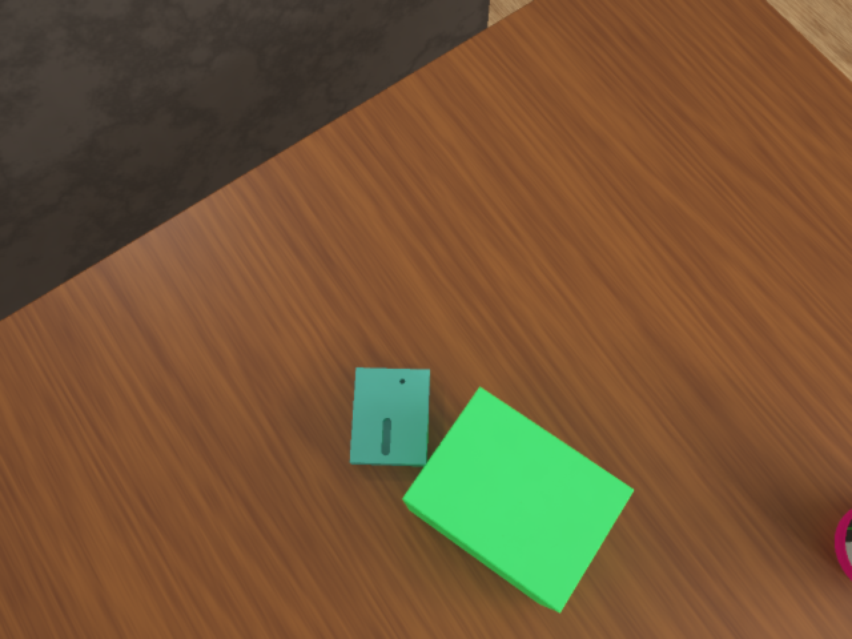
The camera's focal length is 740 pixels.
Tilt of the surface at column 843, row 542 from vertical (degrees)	0
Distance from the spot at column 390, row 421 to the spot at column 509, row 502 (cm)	13.8
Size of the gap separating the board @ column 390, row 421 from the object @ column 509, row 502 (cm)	0.7
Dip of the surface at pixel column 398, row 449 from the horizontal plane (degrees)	0
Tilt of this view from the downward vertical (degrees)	18
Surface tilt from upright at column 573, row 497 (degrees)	90
